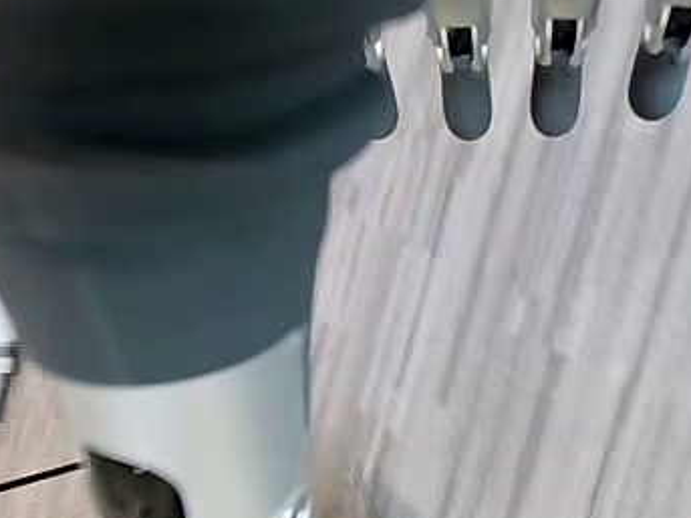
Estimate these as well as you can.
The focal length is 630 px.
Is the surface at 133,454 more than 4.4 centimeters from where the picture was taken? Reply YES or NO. YES.
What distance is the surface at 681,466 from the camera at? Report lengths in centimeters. 60.3 centimeters.
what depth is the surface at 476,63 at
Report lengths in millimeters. 160 millimeters.
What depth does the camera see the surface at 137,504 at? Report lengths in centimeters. 6.7 centimeters.
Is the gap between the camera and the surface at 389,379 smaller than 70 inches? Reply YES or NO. YES.
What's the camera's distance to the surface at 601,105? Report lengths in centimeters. 72.1 centimeters.
